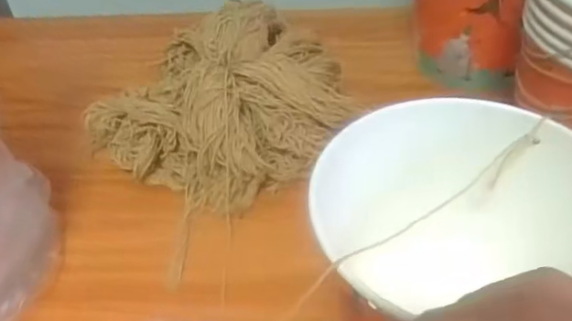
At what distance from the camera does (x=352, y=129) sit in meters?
0.328

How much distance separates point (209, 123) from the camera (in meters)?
0.462

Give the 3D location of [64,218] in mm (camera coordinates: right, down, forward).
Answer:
(-186, 49, 459)

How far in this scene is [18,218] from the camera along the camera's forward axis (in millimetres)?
399

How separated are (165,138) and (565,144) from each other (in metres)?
0.318

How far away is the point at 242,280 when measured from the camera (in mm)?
411

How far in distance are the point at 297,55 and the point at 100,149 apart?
0.209 m

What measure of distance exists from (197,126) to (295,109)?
8.7 centimetres

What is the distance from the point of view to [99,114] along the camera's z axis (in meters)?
0.506

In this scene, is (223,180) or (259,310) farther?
(223,180)

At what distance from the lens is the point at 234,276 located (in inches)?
16.31

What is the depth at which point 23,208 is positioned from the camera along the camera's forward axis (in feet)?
1.323

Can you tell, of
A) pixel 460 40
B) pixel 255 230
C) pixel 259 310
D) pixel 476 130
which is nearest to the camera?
pixel 476 130

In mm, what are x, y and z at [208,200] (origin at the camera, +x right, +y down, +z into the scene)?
(-66, 34, 465)

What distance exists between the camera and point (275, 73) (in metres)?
0.485

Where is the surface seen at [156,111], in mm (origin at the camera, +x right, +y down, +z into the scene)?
(-115, -44, 484)

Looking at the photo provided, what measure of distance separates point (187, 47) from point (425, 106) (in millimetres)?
313

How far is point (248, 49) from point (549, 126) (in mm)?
275

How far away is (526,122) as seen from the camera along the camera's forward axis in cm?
32.9

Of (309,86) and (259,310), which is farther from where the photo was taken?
(309,86)

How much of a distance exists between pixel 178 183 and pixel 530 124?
0.286 meters

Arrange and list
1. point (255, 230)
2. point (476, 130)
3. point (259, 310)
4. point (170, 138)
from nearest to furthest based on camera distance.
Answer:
point (476, 130) < point (259, 310) < point (255, 230) < point (170, 138)

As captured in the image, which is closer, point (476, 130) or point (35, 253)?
point (476, 130)
